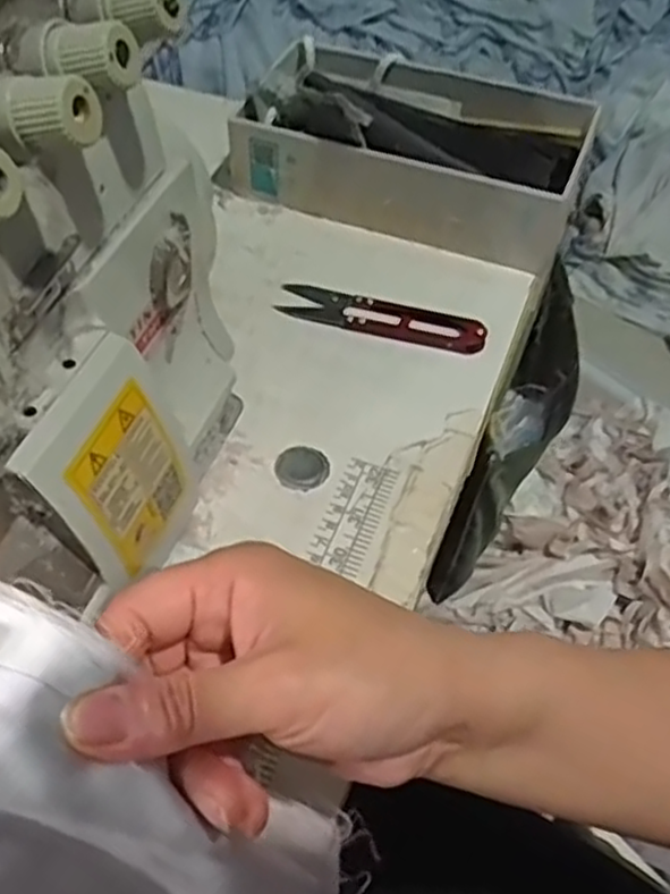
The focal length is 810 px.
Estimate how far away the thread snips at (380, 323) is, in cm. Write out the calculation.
Endpoints: (276, 306), (483, 348)
Physical size: about 11.9 cm
Apparent size = sqrt((483 - 276)^2 + (348 - 306)^2) = 211 px
Distance from the camera = focal length * physical size / apparent size = 810 * 11.9 / 211 = 45.7 cm
